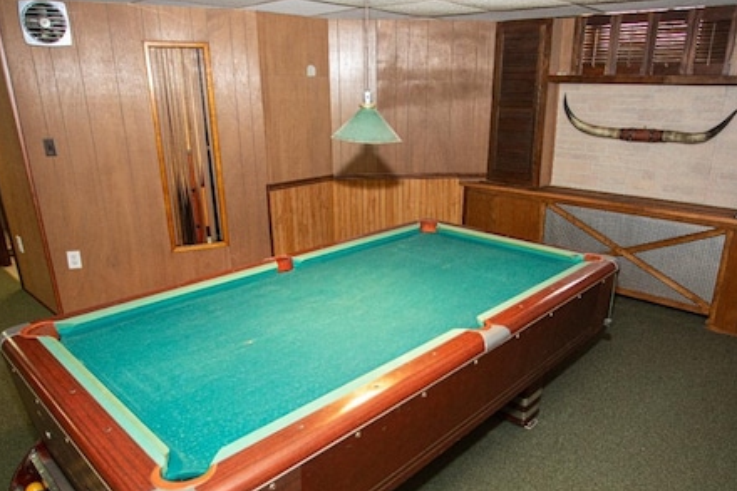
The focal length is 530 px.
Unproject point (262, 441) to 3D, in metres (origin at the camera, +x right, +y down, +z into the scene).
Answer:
(-0.29, 0.54, 1.43)

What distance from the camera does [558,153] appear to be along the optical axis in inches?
191

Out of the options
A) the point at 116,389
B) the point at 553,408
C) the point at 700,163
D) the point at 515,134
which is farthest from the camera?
the point at 515,134

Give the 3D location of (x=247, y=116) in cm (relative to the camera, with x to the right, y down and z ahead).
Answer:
(-97, -103, 451)

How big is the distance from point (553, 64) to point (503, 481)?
3566 millimetres

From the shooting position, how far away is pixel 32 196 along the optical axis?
3.82m

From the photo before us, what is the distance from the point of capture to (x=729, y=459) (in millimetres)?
2324

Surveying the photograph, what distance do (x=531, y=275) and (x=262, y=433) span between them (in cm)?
186

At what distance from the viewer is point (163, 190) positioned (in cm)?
428

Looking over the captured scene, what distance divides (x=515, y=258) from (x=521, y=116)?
82.0 inches

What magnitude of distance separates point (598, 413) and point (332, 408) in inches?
73.0

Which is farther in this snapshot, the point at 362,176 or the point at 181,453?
the point at 362,176

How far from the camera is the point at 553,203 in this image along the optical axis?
15.0 ft

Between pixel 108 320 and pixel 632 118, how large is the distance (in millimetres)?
4092

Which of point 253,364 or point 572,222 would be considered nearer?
point 253,364

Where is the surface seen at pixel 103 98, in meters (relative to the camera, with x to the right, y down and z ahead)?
(-1.83, -1.01, 3.94)

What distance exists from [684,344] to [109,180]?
4.28 m

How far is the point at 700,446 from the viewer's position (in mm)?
2432

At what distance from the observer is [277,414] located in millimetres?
1627

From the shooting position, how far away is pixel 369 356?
199 cm

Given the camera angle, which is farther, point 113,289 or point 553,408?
point 113,289

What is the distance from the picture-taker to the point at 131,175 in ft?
13.6

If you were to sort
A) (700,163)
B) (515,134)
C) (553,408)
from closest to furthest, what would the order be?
(553,408) → (700,163) → (515,134)
